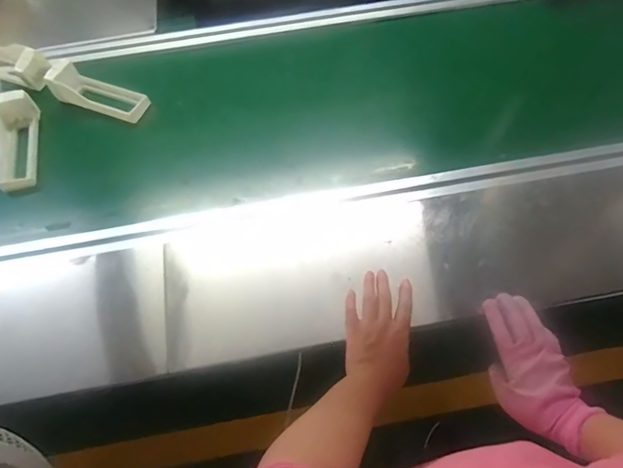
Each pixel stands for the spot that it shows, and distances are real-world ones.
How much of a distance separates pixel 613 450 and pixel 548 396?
7.3 centimetres

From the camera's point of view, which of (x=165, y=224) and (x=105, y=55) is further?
(x=105, y=55)

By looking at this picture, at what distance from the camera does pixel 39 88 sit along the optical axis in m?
0.79

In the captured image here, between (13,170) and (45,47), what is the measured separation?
271mm

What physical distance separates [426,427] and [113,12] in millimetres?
1220

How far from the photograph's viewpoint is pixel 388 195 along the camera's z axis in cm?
66.7

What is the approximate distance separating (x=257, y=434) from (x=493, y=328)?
1.06 m

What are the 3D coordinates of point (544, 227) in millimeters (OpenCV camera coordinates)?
(327, -9, 643)

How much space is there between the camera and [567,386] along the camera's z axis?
1.677 feet

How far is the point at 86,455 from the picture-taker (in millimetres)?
1277

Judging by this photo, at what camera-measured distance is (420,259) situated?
0.63m

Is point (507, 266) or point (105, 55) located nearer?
point (507, 266)

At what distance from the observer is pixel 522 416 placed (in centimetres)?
51.5

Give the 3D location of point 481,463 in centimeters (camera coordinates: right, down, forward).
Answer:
(11.1, 14.9, 29.9)

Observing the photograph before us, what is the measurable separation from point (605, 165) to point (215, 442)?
50.60 inches

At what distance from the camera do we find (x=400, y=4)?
2.902 ft

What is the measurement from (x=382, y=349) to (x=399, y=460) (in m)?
0.76

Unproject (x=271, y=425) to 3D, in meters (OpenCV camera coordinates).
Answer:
(-0.121, 0.588, 1.404)

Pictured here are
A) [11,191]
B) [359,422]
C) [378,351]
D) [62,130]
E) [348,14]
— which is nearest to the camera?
[359,422]

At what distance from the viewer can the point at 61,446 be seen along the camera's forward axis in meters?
1.24

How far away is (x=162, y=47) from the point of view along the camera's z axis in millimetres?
840

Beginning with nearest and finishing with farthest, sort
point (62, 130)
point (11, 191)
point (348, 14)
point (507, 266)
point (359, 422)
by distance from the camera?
1. point (359, 422)
2. point (507, 266)
3. point (11, 191)
4. point (62, 130)
5. point (348, 14)

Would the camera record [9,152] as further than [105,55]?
No
